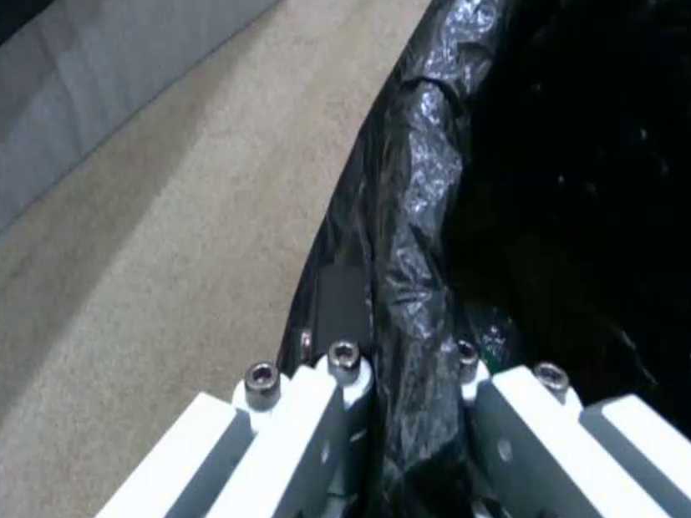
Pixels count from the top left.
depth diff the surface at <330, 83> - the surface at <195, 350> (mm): 224
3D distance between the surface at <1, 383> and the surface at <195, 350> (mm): 188
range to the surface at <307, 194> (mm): 555
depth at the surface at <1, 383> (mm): 400
